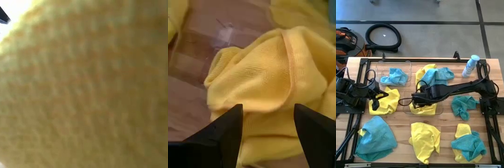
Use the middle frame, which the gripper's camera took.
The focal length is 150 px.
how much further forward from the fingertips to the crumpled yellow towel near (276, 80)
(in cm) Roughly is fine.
5
